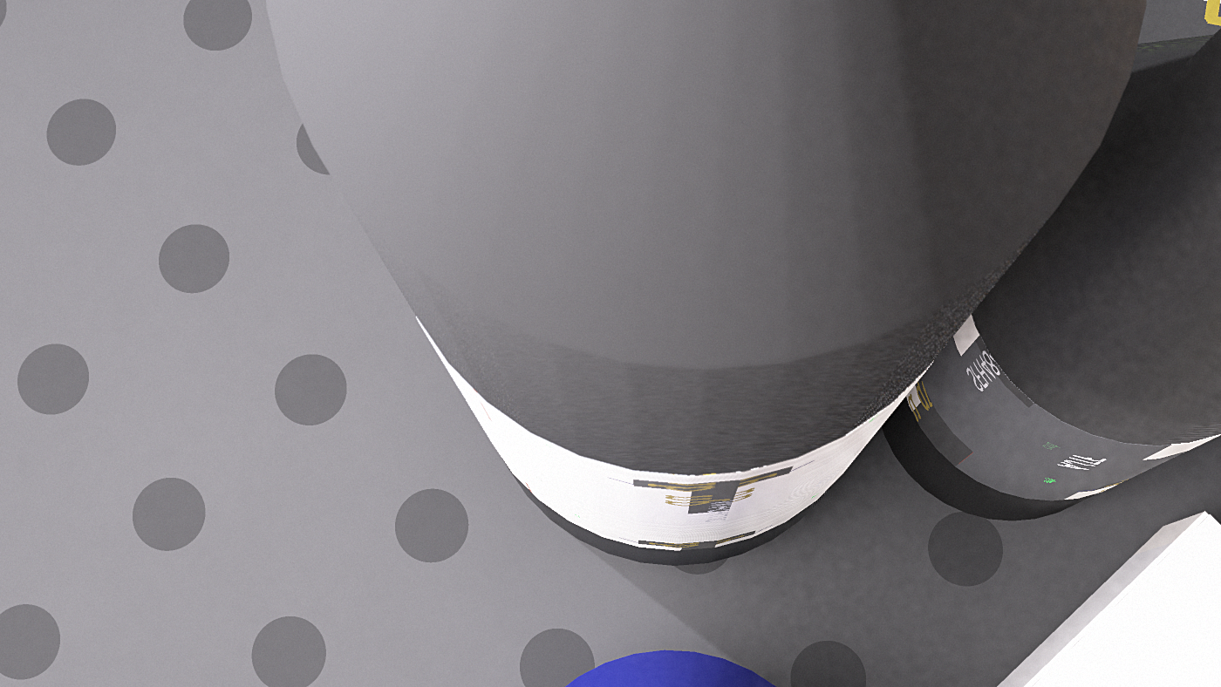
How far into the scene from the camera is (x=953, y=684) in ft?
1.259

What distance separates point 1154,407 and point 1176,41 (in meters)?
0.053

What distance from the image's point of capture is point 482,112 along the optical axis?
0.146 m

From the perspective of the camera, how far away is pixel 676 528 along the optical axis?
30.9cm

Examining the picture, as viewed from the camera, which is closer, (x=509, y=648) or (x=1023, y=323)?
(x=1023, y=323)

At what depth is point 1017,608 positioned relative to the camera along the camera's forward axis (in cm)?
38.7

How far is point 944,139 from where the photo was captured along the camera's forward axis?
148mm

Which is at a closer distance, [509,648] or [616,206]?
[616,206]

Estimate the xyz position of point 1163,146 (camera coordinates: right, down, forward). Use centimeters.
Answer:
(7.1, -2.5, 22.1)

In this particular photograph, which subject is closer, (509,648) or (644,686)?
(644,686)

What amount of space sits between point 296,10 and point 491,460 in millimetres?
239

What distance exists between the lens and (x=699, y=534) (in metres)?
0.322

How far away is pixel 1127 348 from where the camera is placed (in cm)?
24.5

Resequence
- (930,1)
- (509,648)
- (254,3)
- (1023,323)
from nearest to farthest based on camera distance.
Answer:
(930,1)
(1023,323)
(509,648)
(254,3)

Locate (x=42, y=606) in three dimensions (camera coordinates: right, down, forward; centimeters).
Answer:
(-12.9, 6.0, 39.2)

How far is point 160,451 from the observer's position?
0.399m

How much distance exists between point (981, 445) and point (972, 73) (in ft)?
0.620

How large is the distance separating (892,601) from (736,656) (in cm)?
3.7

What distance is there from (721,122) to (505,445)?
15.7cm

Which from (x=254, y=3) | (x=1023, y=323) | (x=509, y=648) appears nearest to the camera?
(x=1023, y=323)

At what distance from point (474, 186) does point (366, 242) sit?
25.9 cm

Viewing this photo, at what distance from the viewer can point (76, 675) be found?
0.389m

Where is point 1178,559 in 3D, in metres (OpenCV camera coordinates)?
(0.117, 0.044, 0.356)
